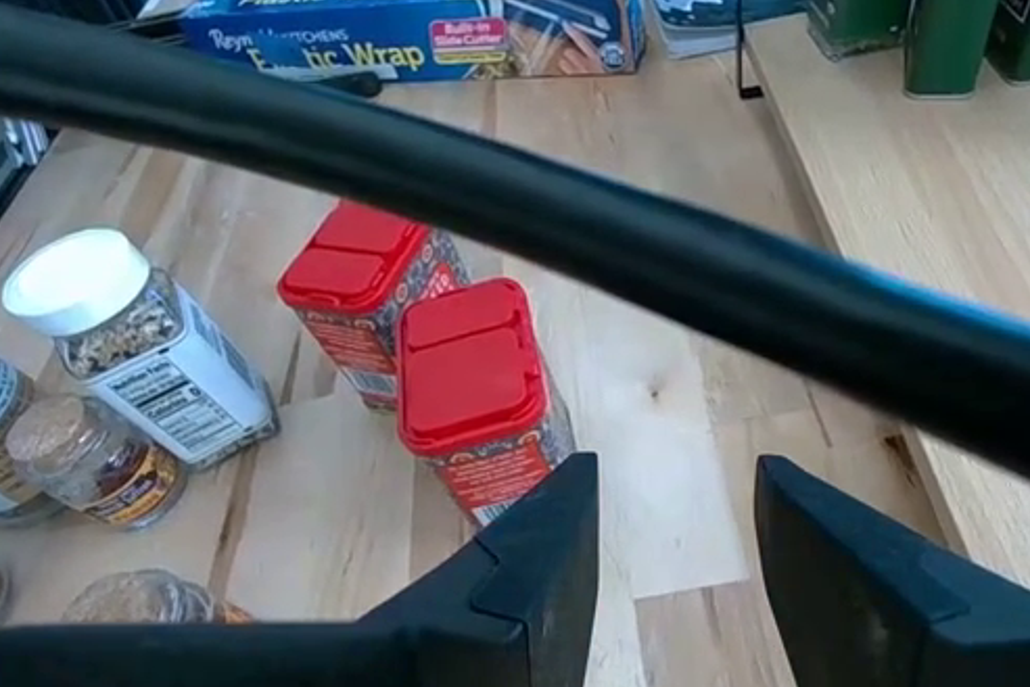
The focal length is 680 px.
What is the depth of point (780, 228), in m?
0.354
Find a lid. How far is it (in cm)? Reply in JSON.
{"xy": [471, 364], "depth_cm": 22.1}
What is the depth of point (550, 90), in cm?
46.9
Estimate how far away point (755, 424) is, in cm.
28.5
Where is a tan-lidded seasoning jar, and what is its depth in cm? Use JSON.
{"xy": [82, 454], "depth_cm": 26.5}
